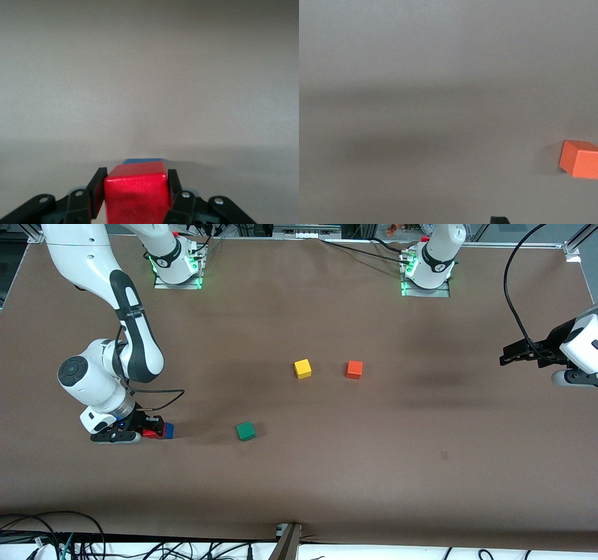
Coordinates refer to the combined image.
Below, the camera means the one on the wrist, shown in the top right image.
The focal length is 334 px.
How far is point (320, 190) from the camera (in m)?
0.574
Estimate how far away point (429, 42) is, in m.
0.532
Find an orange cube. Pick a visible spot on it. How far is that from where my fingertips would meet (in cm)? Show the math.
Where the fingertips would meet: at (393, 223), depth ≈ 16.4 cm
Orange cube: at (583, 159), depth ≈ 54.0 cm
Forward = object depth − fingertip depth = 54.0 − 16.4 = 37.6 cm
Right of the fingertips ≈ 28.5 cm
Down from the fingertips ≈ 3.7 cm
Straight-line distance = √(forward² + right² + down²) = √(37.6² + 28.5² + 3.7²) = 47.3 cm
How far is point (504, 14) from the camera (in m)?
0.529
